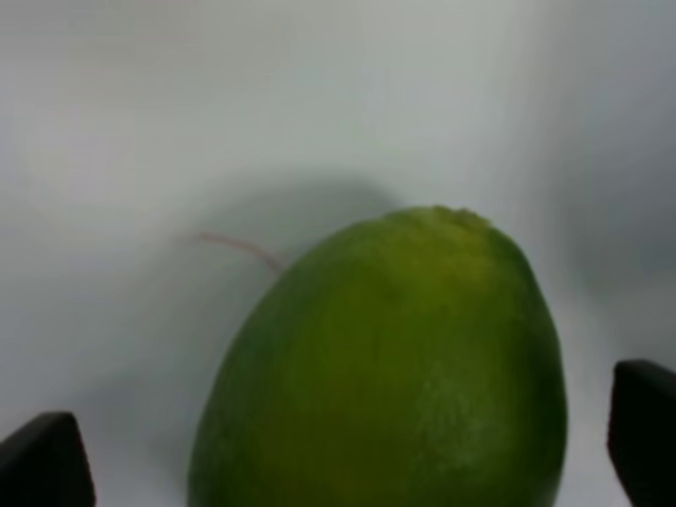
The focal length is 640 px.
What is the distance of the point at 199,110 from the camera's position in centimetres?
12.8

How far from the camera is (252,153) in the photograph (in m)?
0.128

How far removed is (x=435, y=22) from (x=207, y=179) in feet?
0.178

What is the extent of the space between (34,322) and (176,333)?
1.14 inches

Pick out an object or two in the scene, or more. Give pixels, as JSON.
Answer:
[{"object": "lime", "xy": [391, 370]}]

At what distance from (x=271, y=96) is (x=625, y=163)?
2.74 inches

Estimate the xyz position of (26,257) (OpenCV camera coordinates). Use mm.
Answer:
(-62, 1, 130)

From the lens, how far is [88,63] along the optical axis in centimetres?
12.9

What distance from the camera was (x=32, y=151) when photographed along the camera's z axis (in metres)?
0.130

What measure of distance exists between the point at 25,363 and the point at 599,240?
0.116 metres

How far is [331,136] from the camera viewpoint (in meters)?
0.127

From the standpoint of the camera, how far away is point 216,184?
12.8cm

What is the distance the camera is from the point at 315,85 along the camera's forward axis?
127mm

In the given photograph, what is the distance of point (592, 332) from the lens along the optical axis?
0.410 feet

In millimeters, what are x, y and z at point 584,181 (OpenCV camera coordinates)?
(48, -13, 125)
